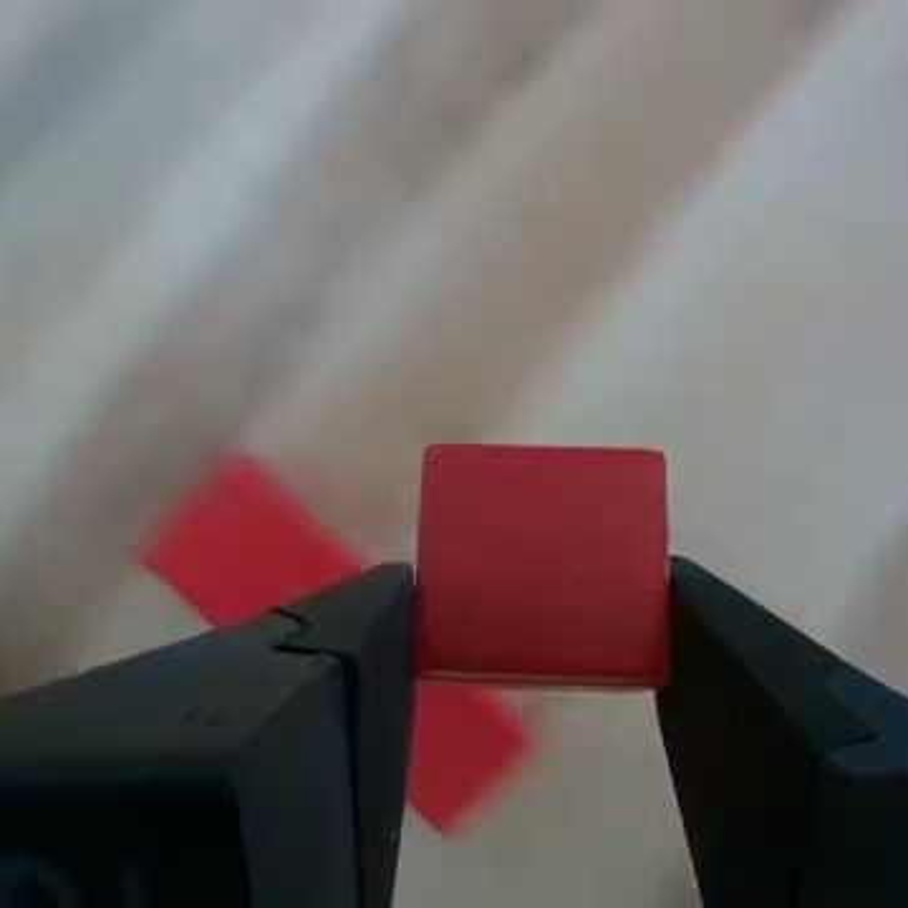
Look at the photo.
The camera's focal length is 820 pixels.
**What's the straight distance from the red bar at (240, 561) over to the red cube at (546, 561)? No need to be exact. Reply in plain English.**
The segment joining the red bar at (240, 561) and the red cube at (546, 561) has a length of 10 cm.

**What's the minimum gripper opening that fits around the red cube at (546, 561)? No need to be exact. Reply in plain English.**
The estimated width of the red cube at (546, 561) is 3 cm.

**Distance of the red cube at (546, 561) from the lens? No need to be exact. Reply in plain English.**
The distance between the camera and the red cube at (546, 561) comes out to 10 cm.

